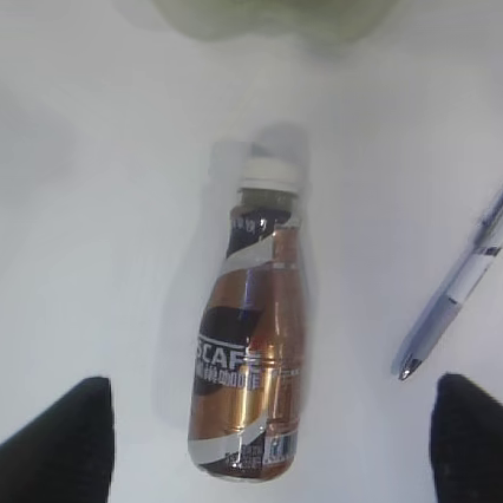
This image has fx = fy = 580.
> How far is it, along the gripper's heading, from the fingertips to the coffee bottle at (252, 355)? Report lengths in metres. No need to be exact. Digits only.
0.15
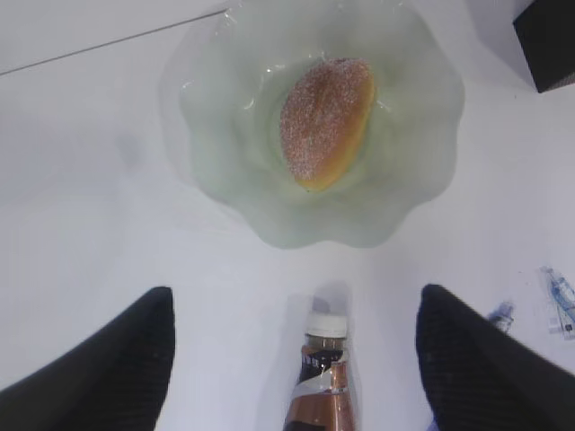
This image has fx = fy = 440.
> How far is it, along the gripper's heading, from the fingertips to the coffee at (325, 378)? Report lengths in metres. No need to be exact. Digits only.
0.16
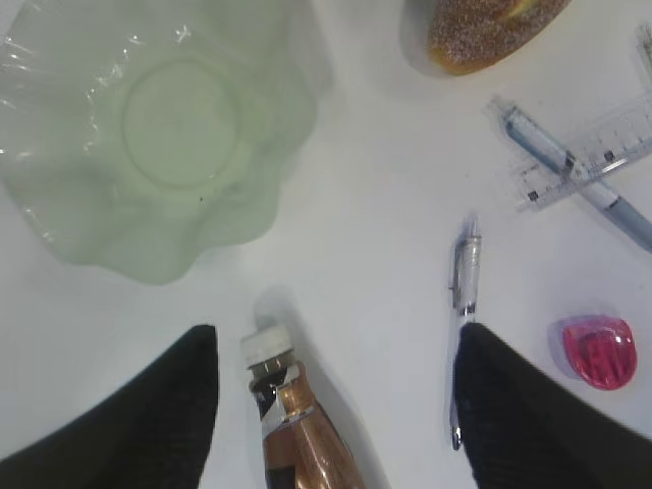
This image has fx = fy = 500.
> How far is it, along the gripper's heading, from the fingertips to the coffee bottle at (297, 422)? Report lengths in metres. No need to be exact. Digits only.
0.15
